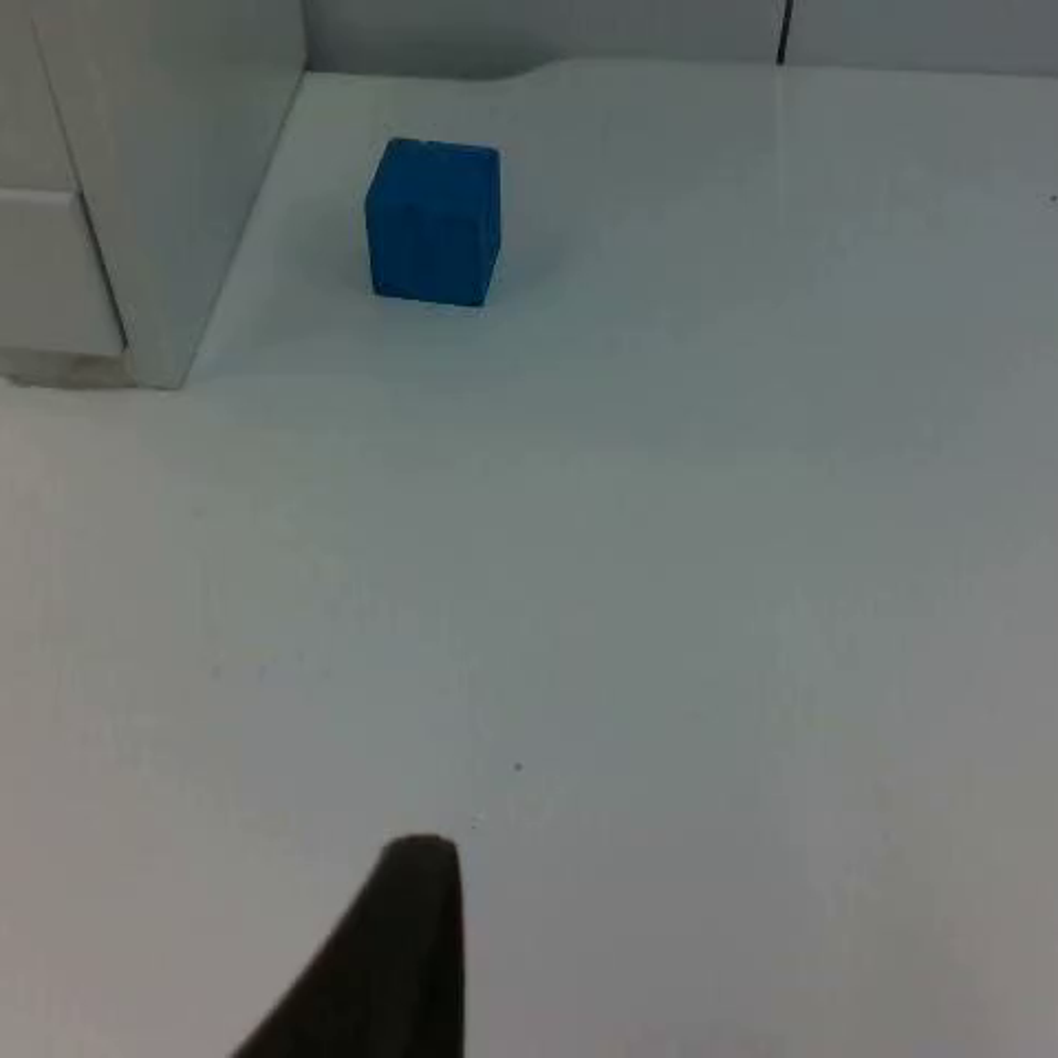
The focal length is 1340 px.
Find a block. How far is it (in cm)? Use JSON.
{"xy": [433, 217], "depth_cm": 57.0}
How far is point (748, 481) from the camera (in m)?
0.53
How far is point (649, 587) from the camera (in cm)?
50.1
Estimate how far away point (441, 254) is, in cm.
58.3
